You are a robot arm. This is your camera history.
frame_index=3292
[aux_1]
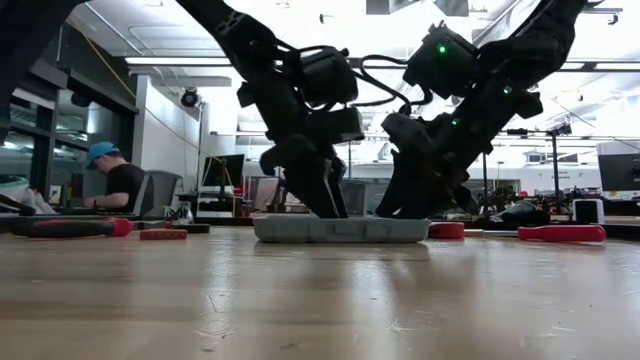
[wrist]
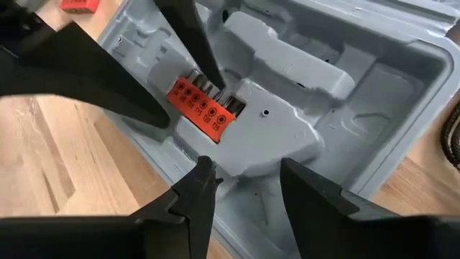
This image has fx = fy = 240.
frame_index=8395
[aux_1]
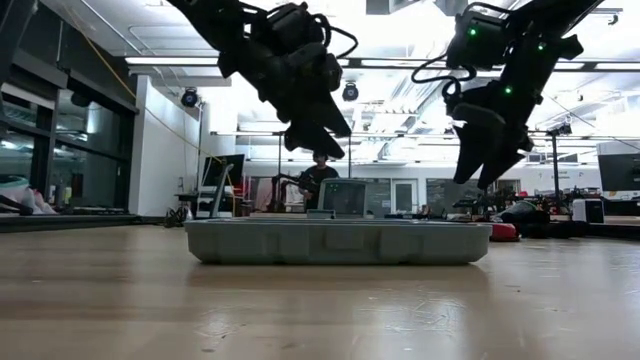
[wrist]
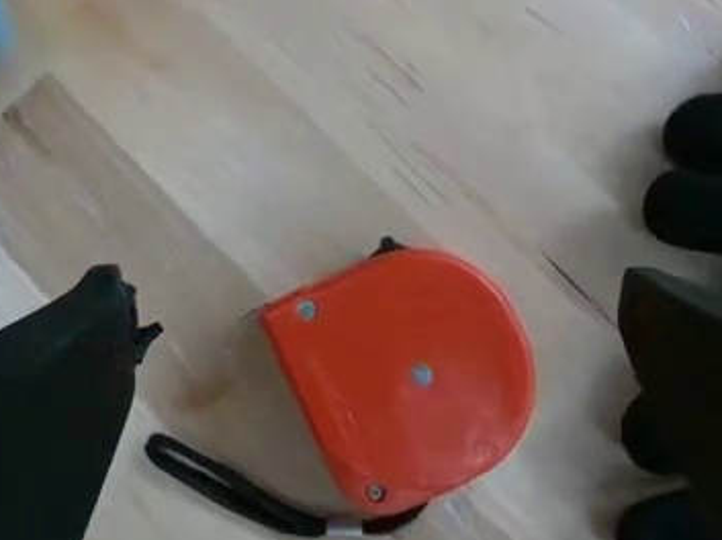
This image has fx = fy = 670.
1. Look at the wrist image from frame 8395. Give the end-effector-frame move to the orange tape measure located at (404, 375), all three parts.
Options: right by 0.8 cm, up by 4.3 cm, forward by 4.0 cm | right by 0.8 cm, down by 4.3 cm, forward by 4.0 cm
right by 0.8 cm, down by 4.3 cm, forward by 4.0 cm
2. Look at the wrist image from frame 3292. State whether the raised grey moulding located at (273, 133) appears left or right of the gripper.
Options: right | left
right
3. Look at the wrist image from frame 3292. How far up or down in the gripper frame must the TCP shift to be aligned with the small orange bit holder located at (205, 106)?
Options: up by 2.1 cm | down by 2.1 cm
up by 2.1 cm
